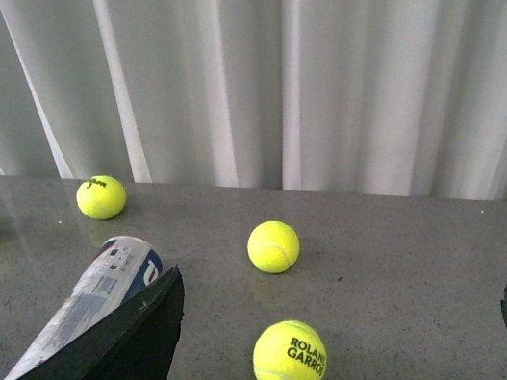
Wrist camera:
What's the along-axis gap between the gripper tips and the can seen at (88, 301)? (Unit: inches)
6.7 inches.
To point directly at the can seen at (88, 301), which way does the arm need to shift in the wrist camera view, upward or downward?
Down.
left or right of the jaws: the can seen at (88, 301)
Left.
